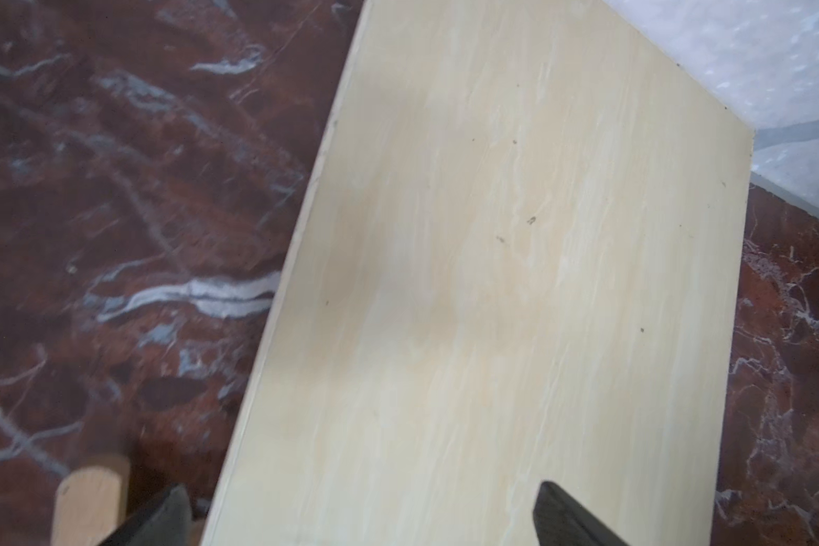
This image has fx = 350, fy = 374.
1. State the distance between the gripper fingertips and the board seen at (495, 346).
About 0.103 m.
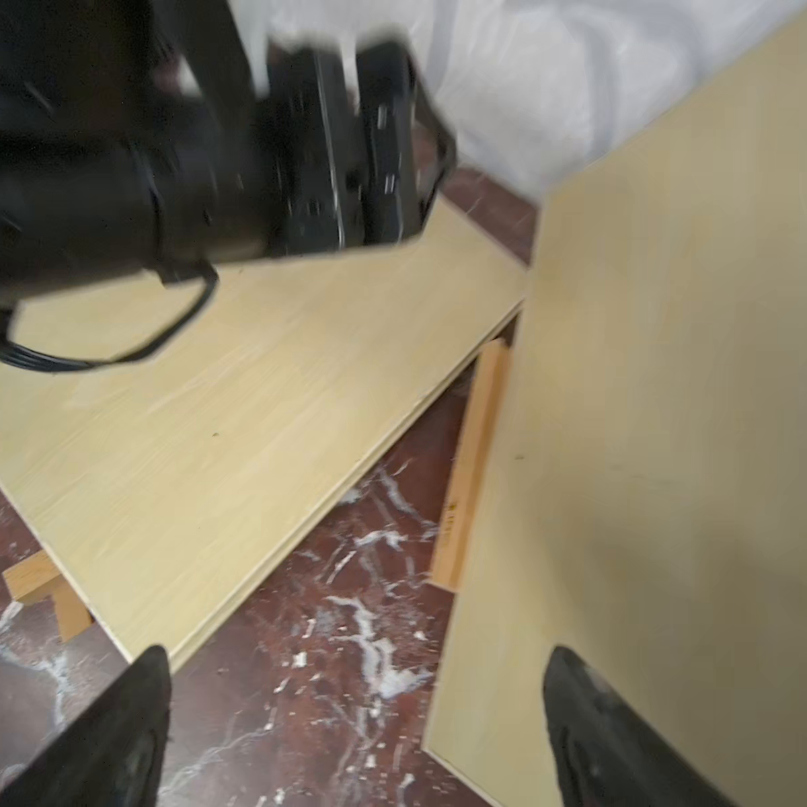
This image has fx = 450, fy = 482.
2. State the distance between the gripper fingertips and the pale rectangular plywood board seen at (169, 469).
About 0.250 m.
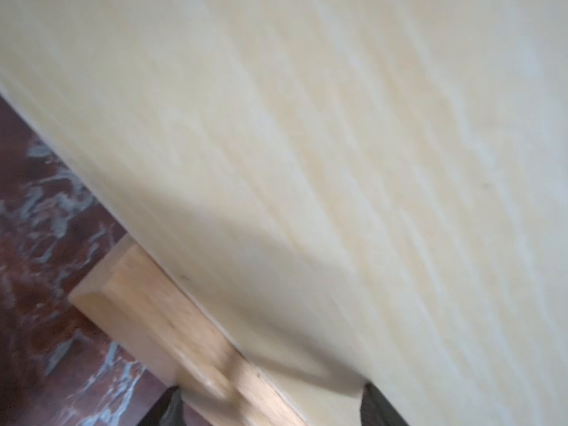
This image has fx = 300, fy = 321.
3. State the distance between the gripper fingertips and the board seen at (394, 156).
About 0.080 m.
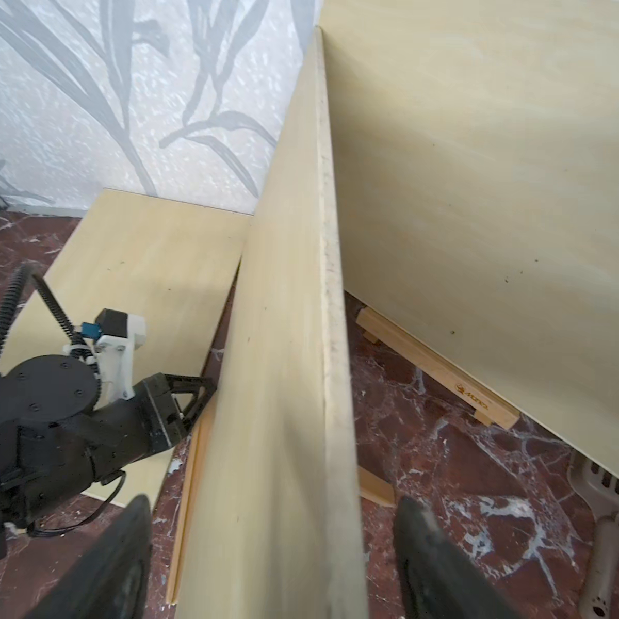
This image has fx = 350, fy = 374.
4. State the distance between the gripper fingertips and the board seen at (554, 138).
About 0.339 m.
